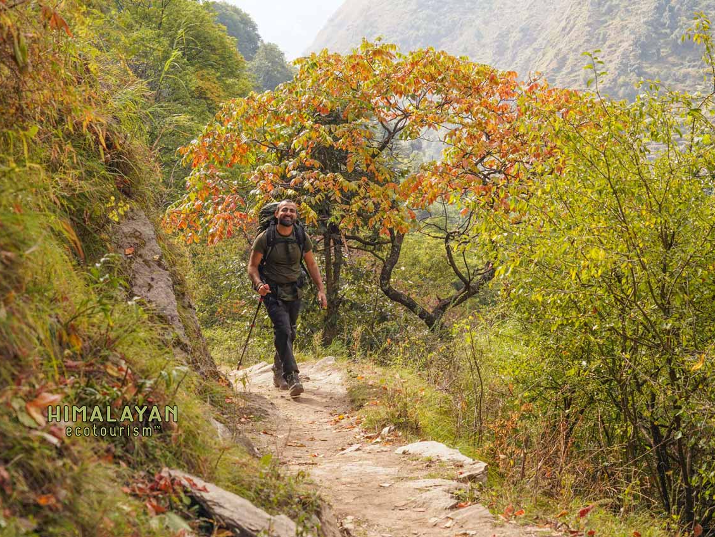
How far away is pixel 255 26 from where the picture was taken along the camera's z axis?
69816 mm

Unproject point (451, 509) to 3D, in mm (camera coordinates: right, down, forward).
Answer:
(703, 1793, 4586)

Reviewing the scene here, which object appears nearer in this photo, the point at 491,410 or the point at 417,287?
the point at 491,410

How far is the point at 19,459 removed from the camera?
6.99 feet

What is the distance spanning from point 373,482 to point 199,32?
89.0 ft

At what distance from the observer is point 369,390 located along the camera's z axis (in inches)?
320

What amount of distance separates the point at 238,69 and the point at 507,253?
92.3ft

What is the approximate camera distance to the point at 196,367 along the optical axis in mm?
5038

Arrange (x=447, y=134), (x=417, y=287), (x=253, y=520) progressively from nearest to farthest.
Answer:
(x=253, y=520) < (x=447, y=134) < (x=417, y=287)

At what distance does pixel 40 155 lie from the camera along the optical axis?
394 cm

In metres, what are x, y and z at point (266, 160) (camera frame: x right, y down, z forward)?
(-1.72, -2.05, 11.68)

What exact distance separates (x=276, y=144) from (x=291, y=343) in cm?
482

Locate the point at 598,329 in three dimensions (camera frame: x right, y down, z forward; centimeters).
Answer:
(218, 55, 556)

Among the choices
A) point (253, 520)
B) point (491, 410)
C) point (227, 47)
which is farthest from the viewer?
point (227, 47)

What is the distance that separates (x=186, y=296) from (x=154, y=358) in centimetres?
242

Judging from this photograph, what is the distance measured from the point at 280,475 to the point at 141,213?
2790mm

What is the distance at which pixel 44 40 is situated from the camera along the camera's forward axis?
379 centimetres

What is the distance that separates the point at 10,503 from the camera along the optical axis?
6.55 ft

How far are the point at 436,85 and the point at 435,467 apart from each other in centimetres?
752

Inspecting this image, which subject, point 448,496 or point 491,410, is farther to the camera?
point 491,410

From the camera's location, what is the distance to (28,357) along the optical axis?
2407mm

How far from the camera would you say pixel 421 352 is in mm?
10871

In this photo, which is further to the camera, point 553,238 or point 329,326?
point 329,326
